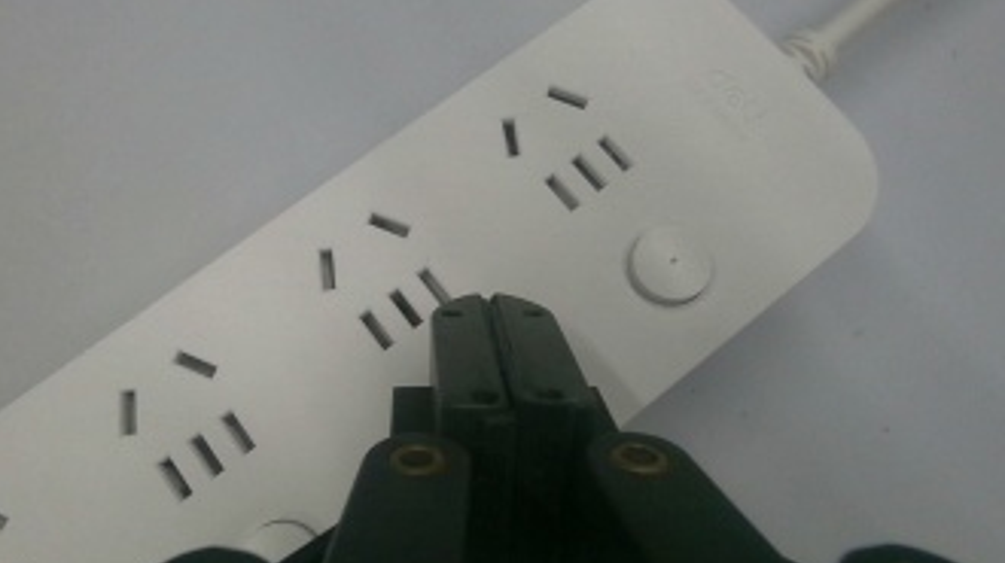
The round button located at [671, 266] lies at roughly 11.7cm from the camera.
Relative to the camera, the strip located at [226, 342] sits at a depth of 11.7cm.
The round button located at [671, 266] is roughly 1.4cm across.
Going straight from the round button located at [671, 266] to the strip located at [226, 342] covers 8.0cm.
